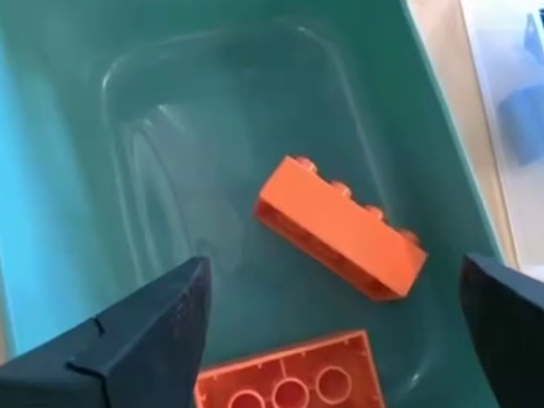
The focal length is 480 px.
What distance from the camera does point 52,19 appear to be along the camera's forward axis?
17.0 cm

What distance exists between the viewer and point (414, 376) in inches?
7.53

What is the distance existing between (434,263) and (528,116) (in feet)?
0.319

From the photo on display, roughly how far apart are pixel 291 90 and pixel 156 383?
0.164 m

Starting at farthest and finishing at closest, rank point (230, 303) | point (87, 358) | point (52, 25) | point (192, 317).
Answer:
point (230, 303)
point (52, 25)
point (192, 317)
point (87, 358)

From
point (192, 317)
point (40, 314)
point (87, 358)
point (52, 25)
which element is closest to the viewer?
point (87, 358)

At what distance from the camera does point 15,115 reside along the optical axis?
0.148 meters

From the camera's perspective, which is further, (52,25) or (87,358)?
(52,25)

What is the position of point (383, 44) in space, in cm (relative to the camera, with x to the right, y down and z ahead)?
(4.6, -6.6, 19.3)

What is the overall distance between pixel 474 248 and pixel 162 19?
0.156m

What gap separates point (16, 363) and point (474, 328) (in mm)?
83

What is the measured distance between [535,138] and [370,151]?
84 millimetres

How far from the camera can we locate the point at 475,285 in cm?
9.6

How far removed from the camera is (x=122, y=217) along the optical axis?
0.664ft

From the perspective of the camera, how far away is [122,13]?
192 mm

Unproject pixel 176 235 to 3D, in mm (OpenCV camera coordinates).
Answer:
(-40, 13, 203)

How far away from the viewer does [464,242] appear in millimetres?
171

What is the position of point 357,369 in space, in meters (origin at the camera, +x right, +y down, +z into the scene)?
(0.032, 0.061, 0.175)

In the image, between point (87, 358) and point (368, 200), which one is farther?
point (368, 200)

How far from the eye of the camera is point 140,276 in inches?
7.80

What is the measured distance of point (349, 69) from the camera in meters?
0.218

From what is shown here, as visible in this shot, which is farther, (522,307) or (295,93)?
(295,93)

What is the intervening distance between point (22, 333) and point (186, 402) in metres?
0.053
